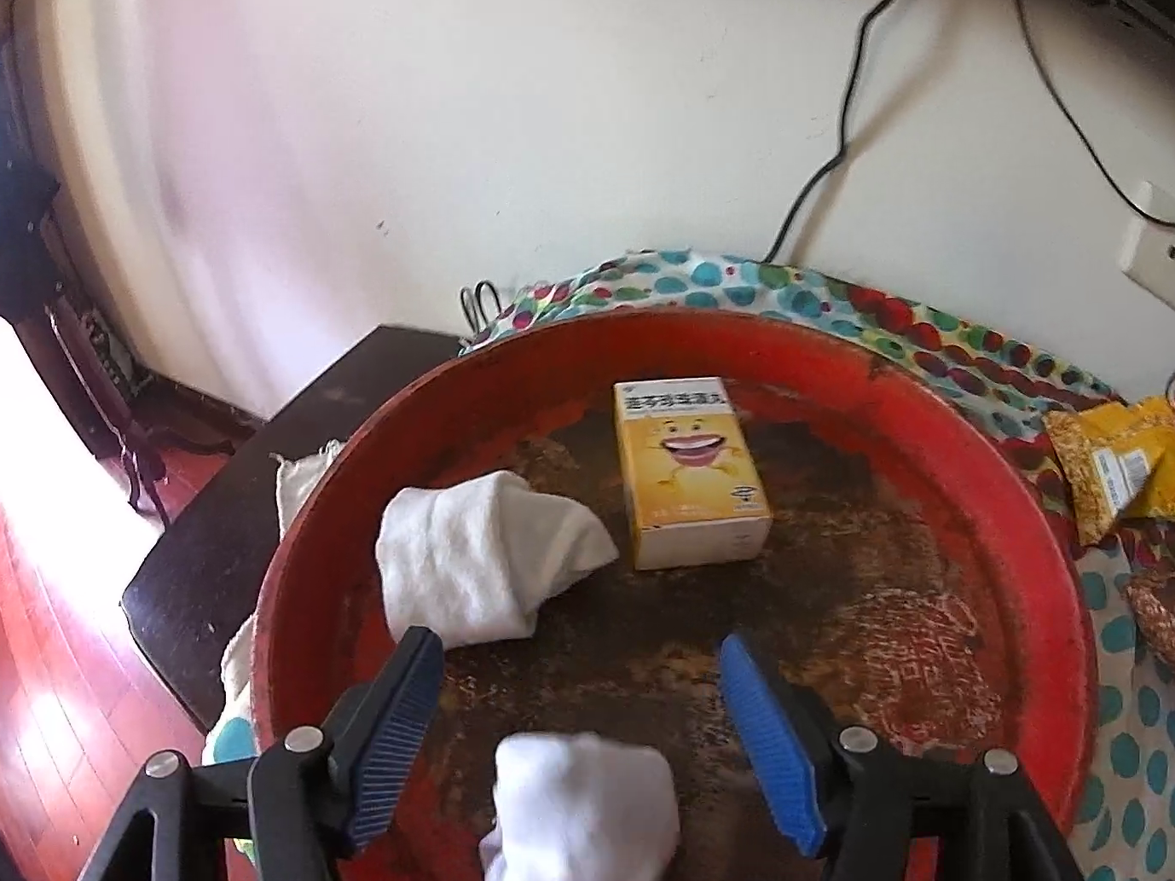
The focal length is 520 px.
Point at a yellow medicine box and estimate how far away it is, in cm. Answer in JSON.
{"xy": [691, 483], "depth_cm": 19.8}
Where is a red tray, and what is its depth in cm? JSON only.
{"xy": [889, 494], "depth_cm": 22.6}
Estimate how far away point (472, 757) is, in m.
0.160
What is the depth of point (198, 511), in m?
0.441
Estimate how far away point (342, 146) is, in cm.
46.7
